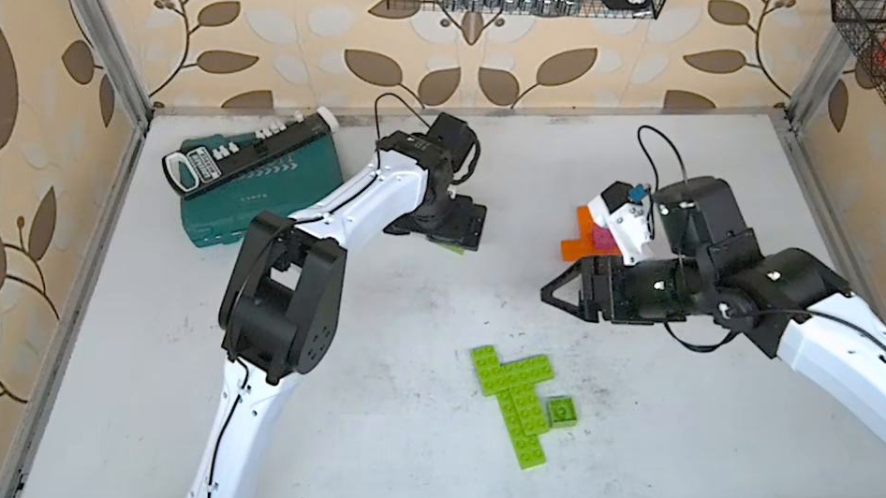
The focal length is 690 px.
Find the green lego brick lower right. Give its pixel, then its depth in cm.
(529, 451), 85.5 cm
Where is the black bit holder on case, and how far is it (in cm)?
(187, 169), 106.8 cm
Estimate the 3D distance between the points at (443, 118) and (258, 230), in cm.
32.1
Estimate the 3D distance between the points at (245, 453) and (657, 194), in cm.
44.9
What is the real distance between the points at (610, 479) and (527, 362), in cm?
17.1
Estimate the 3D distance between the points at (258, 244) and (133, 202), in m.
0.606
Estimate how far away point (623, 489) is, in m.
0.835
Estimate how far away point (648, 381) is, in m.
0.915
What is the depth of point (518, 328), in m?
0.972
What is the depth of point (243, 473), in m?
0.633
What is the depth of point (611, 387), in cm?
91.2
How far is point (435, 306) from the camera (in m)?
0.992
